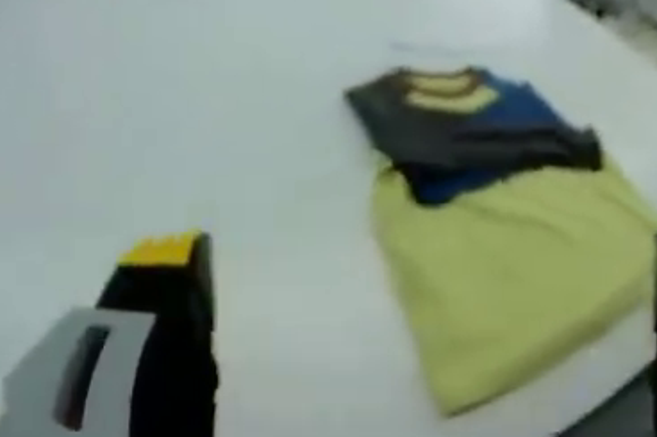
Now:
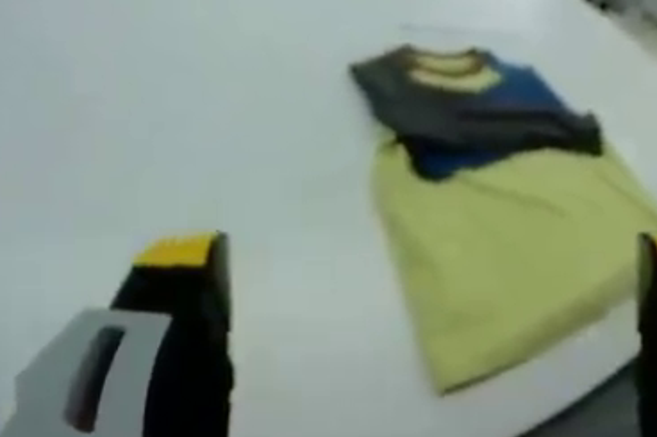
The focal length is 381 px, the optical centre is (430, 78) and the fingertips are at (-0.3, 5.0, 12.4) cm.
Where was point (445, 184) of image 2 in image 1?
[443, 209]
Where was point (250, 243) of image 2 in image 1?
[239, 261]
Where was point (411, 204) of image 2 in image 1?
[410, 232]
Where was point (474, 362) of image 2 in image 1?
[477, 384]
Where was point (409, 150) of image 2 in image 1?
[407, 177]
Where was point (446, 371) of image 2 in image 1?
[449, 394]
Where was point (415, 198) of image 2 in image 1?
[413, 226]
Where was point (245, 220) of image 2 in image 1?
[234, 237]
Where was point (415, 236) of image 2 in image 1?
[414, 263]
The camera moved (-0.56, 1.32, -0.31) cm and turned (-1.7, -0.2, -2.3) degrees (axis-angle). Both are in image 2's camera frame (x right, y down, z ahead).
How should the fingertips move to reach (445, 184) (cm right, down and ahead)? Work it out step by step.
Same point in image 1: (443, 209)
Lens distortion: too large to triangulate
Estimated depth ≈ 36.6 cm
Right of the camera ≈ 1.5 cm
Down from the camera ≈ 10.5 cm
Offset = (right, down, depth) - fingertips = (1.5, 10.5, 36.6) - (-0.3, 5.0, 12.4) = (1.8, 5.5, 24.2) cm
Between the fingers? no
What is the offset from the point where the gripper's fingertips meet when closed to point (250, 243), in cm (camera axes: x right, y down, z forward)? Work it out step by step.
Same point in image 1: (239, 261)
Lens distortion: too large to triangulate
Estimated depth ≈ 25.7 cm
Right of the camera ≈ -14.3 cm
Down from the camera ≈ 13.1 cm
Offset = (right, down, depth) - fingertips = (-14.3, 13.1, 25.7) - (-0.3, 5.0, 12.4) = (-14.0, 8.1, 13.3) cm
Between the fingers? no
